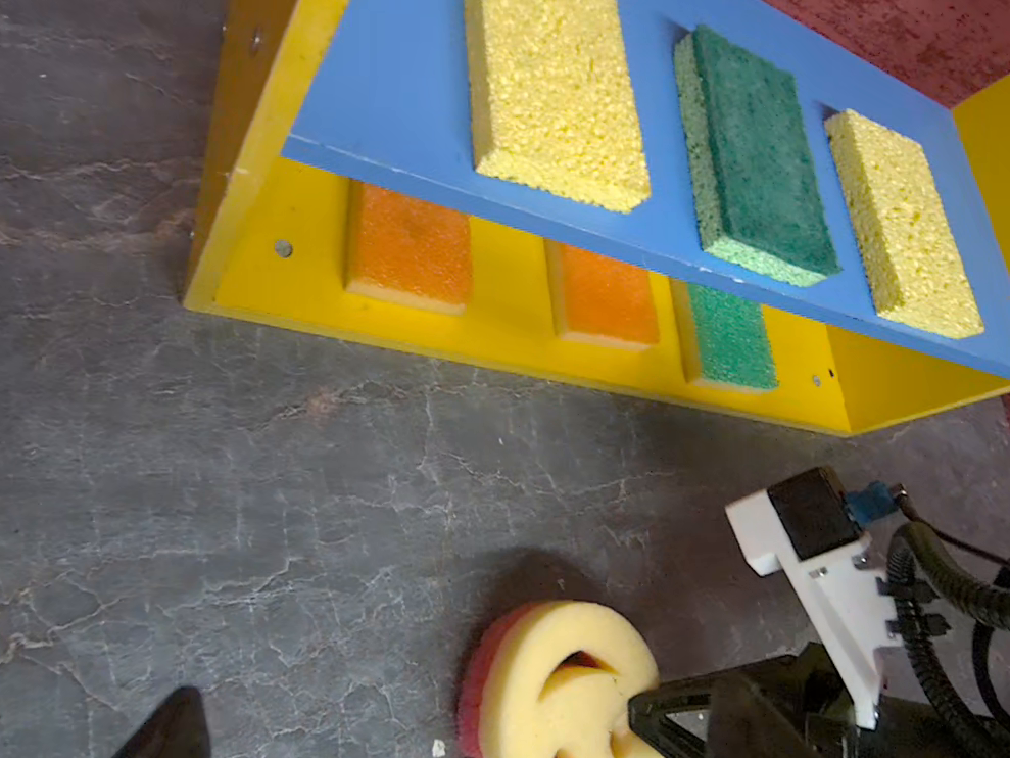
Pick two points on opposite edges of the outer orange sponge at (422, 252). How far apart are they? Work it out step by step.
Actual span ≈ 7.0 cm
Edges: (347, 235), (470, 263)
Span in the image = √((470 - 347)² + (263 - 235)²) = 126 px
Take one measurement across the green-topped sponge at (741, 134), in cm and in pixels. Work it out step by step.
Actual span ≈ 12.2 cm
Edges: (716, 32), (776, 278)
Span in the image = √((776 - 716)² + (278 - 32)²) = 253 px
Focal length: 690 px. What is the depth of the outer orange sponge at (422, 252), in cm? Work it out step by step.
Distance = focal length × actual span / span in the image = 690 × 7.0 / 126 = 38.3 cm
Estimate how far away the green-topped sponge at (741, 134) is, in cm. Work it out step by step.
Distance = focal length × actual span / span in the image = 690 × 12.2 / 253 = 33.3 cm
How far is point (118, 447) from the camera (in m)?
0.30
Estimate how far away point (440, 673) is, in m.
0.33
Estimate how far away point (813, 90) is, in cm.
41.9
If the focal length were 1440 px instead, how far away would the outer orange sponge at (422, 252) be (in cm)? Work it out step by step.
Distance = focal length × actual span / span in the image = 1440 × 7.0 / 126 = 80.0 cm
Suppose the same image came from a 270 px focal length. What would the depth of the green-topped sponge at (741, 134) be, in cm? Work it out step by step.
Distance = focal length × actual span / span in the image = 270 × 12.2 / 253 = 13.0 cm
